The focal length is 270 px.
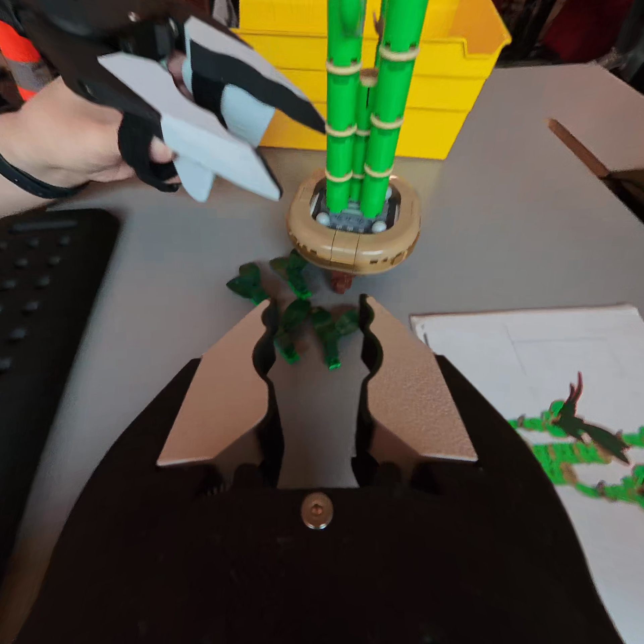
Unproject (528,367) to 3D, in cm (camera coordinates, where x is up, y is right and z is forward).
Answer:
(-3.2, 14.6, 19.0)

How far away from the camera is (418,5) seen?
0.10 metres

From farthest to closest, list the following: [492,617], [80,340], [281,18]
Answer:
[281,18], [80,340], [492,617]

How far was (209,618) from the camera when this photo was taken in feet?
0.13

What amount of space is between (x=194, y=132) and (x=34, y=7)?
0.09 meters

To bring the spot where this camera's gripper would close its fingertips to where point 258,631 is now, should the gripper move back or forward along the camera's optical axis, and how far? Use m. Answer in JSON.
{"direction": "back", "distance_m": 0.116}

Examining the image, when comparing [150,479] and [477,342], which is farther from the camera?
[477,342]

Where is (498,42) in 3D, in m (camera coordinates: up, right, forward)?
(0.232, 0.146, 0.224)

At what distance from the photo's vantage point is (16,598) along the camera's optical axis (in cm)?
13.2

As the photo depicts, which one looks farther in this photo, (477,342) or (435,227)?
(435,227)

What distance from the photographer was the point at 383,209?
0.630 feet

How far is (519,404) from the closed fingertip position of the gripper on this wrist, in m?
0.15

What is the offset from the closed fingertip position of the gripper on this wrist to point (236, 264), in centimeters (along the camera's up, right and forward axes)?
(3.8, -7.3, 8.4)

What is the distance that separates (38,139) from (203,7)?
10.291 feet

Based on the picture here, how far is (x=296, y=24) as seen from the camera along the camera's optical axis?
363mm

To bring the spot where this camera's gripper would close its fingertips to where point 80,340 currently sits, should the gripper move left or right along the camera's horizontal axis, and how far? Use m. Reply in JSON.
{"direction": "left", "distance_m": 0.177}

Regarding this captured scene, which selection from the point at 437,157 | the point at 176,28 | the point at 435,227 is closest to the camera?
the point at 176,28

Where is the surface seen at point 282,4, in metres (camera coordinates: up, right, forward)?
(0.411, -0.051, 0.349)

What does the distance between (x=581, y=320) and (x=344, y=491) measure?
252 millimetres

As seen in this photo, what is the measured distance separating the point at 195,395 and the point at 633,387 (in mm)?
270

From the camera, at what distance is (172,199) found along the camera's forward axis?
0.28m

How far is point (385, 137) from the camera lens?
143 millimetres

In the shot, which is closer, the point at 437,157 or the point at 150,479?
the point at 150,479

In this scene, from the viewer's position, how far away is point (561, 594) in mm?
43

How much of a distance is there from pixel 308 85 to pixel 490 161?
8.54 inches

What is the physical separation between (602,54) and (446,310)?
3538 mm

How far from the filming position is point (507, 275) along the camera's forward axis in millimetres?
231
